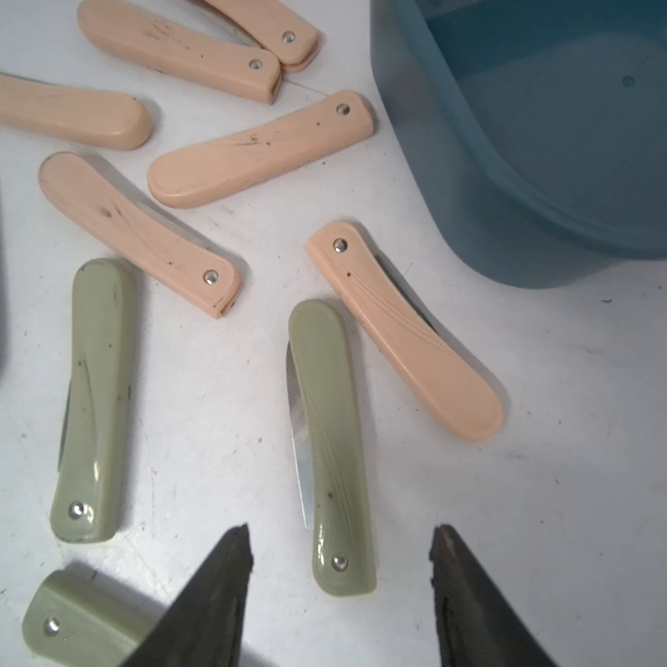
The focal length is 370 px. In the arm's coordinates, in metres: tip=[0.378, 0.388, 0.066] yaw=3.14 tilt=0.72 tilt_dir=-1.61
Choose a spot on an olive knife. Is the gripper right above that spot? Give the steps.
Olive knife: at (332, 438)
Spot straight below the gripper: (339, 516)
Error right in the picture ≈ -0.003 m
Error up in the picture ≈ 0.025 m
Picture right, in the arm's axes = (cos(yaw), sin(yaw)) = (cos(3.14), sin(3.14)) = (-1.000, 0.002)
Picture up, in the arm's axes = (-sin(yaw), cos(yaw)) = (-0.002, -1.000)
Move = error right * picture right + error up * picture up = -0.003 * (-1.000, 0.002) + 0.025 * (-0.002, -1.000) = (0.003, -0.025) m
Target = tip + move = (0.378, 0.388) + (0.003, -0.025) = (0.381, 0.363) m
Length of the move = sqrt(0.003^2 + (-0.025)^2) = 0.025 m
Lined up (within 0.02 m)? 0.025 >= 0.02, so no
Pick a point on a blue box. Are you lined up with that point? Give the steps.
Blue box: at (630, 144)
Spot straight below the gripper: (339, 516)
Error right in the picture ≈ 0.128 m
Error up in the picture ≈ 0.143 m
Picture right, in the arm's axes = (cos(yaw), sin(yaw)) = (cos(3.14), sin(3.14)) = (-1.000, 0.002)
Picture up, in the arm's axes = (-sin(yaw), cos(yaw)) = (-0.002, -1.000)
Move = error right * picture right + error up * picture up = 0.128 * (-1.000, 0.002) + 0.143 * (-0.002, -1.000) = (-0.128, -0.143) m
Target = tip + move = (0.378, 0.388) + (-0.128, -0.143) = (0.250, 0.245) m
Length of the move = sqrt((-0.128)^2 + (-0.143)^2) = 0.192 m
Lined up (within 0.02 m)? 0.192 >= 0.02, so no
